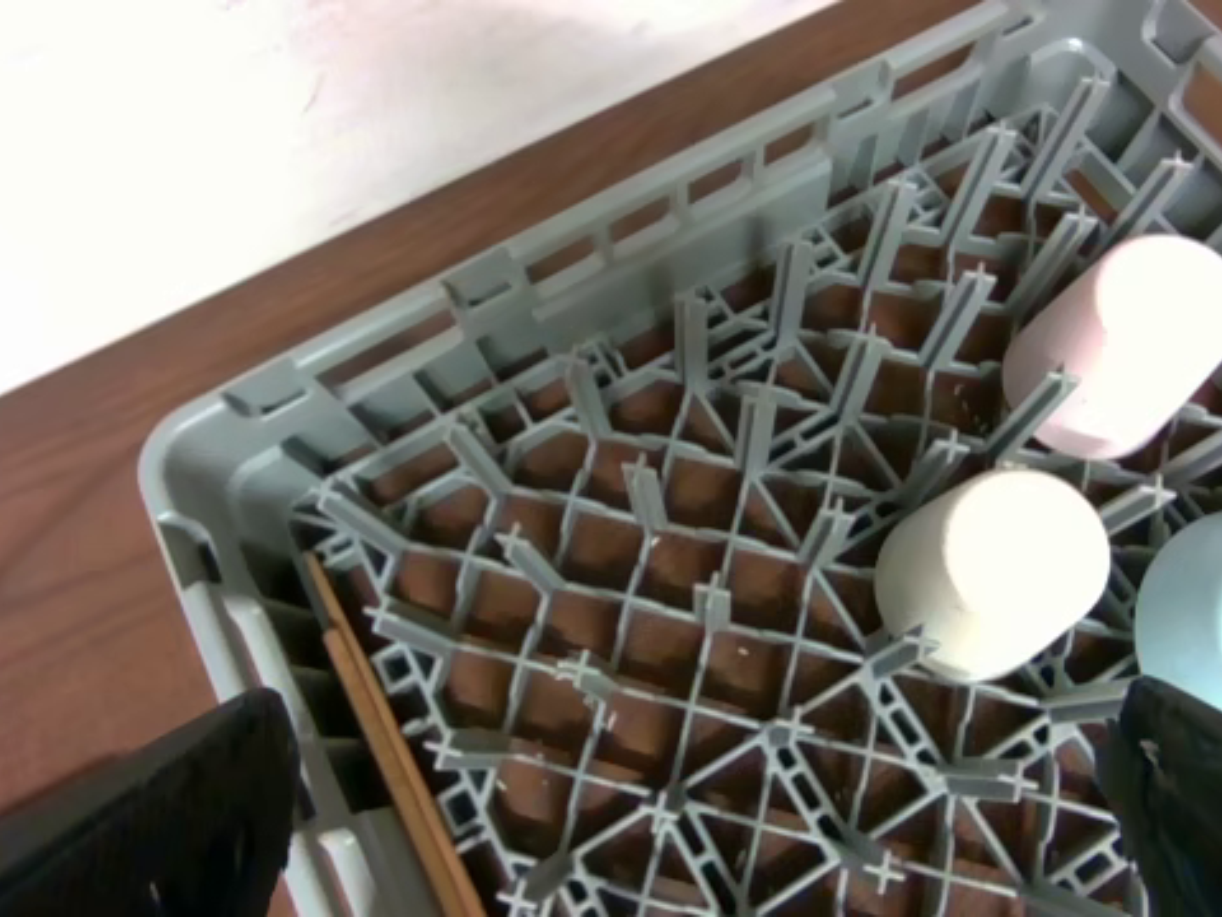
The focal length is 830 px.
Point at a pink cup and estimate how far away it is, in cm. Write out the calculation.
Pixel: (1139, 329)
Edges: (1036, 435), (1217, 253)
Size in pixels = √((1217 − 1036)² + (435 − 253)²) = 257 px
Actual size ≈ 10.1 cm
Distance = focal length × actual size / size in pixels = 830 × 10.1 / 257 = 32.6 cm
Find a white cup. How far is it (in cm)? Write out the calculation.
Pixel: (991, 564)
Edges: (939, 498), (1044, 645)
Size in pixels = √((1044 − 939)² + (645 − 498)²) = 181 px
Actual size ≈ 6.0 cm
Distance = focal length × actual size / size in pixels = 830 × 6.0 / 181 = 27.5 cm
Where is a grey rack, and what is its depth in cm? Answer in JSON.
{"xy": [596, 457], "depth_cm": 39.9}
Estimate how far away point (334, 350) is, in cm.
32.9
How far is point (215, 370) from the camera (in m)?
0.439
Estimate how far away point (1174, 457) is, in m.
0.386
